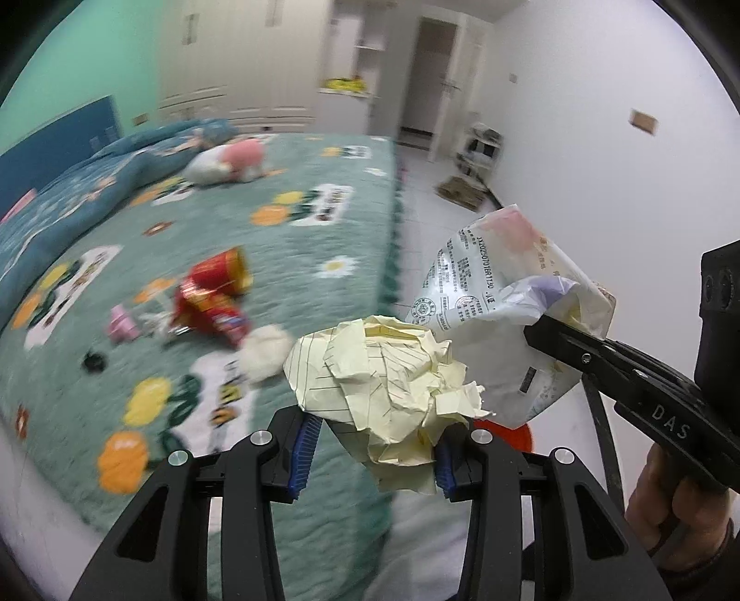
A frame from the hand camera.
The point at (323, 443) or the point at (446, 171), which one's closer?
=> the point at (323, 443)
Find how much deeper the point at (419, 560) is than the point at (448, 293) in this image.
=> 3.8cm
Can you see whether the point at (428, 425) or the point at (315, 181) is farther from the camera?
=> the point at (315, 181)
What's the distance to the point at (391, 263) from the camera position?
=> 50.2cm
